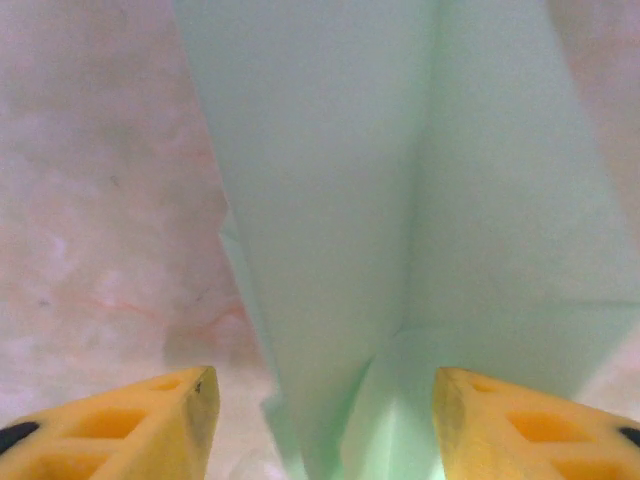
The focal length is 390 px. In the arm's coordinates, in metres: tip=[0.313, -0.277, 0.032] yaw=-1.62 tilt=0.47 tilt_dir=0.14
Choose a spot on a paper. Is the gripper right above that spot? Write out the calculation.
Paper: pixel (430, 220)
Where the gripper would land: (330, 341)
Error right in the image ≈ 0.026 m
Error up in the image ≈ 0.034 m
Image right, in the arm's axes = (cos(yaw), sin(yaw)) = (cos(-1.62), sin(-1.62)) = (-0.049, -0.999)
Image up, in the arm's axes = (-sin(yaw), cos(yaw)) = (0.999, -0.049)
Move = error right × image right + error up × image up = 0.026 × (-0.049, -0.999) + 0.034 × (0.999, -0.049) = (0.033, -0.028) m
Target = tip + move = (0.313, -0.277) + (0.033, -0.028) = (0.346, -0.305) m
Distance to move = √(0.033² + (-0.028)²) = 0.043 m
Lined up (within 0.02 m)? 0.043 ≥ 0.02, so no
